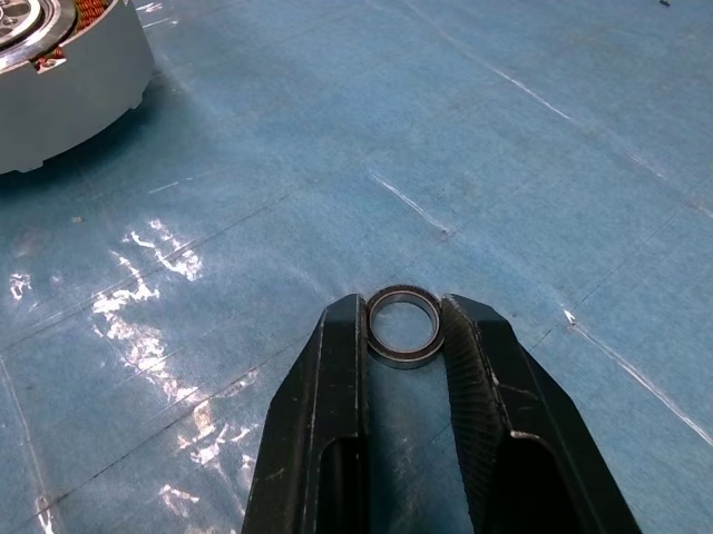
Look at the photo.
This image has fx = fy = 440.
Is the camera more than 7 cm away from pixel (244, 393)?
yep
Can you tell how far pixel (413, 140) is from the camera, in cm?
Around 15.0 cm.
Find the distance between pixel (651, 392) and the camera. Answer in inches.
Its depth is about 3.9 in.
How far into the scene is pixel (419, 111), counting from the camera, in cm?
The camera is 15.9 cm from pixel (419, 111).
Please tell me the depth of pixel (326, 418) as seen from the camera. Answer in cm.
Somewhere near 6.4 cm.
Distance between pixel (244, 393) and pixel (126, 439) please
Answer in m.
That's roughly 0.025 m.
